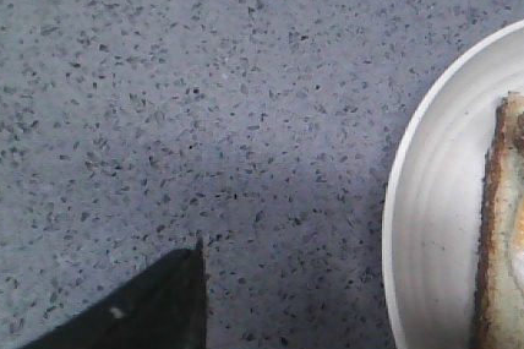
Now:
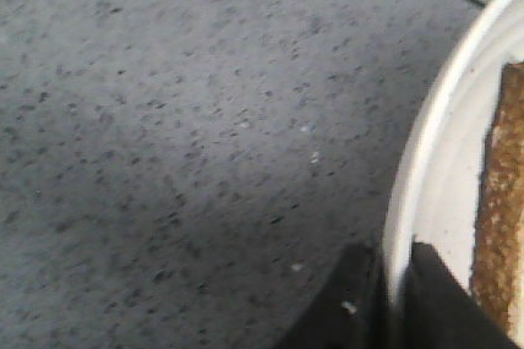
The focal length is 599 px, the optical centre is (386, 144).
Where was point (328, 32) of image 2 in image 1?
[485, 20]
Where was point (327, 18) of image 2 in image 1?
[482, 8]
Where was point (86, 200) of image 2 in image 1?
[309, 198]
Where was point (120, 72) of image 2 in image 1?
[316, 89]
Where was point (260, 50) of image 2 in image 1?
[427, 48]
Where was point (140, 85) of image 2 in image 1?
[334, 96]
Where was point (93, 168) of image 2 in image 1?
[310, 171]
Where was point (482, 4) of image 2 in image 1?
out of view
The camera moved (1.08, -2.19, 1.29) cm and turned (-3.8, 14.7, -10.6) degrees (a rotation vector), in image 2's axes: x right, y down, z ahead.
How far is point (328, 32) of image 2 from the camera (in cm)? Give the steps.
In image 1: (485, 20)
Lens distortion: small
Corrected for the turn = (485, 20) rotated by (3.8, -14.7, 10.6) degrees = (356, -14)
Shift in y = -14 - 32 = -46 px
Pixels from centre = -14 - 144 = -158 px
Depth = (focal length * move down - pixels from centre * move ahead) / shift = (599 * (-2.19) - (-158) * 1.29) / (-46) = (-1311.81 - (-203.82)) / (-46) = -1107.99 / (-46) = 24.1 cm
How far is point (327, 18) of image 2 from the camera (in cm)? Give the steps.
In image 1: (482, 8)
Lens distortion: small
Corrected for the turn = (482, 8) rotated by (3.8, -14.7, 10.6) degrees = (356, -26)
Shift in y = -26 - 18 = -44 px
Pixels from centre = -26 - 144 = -170 px
Depth = (focal length * move down - pixels from centre * move ahead) / shift = (599 * (-2.19) - (-170) * 1.29) / (-44) = (-1311.81 - (-219.3)) / (-44) = -1092.51 / (-44) = 24.8 cm
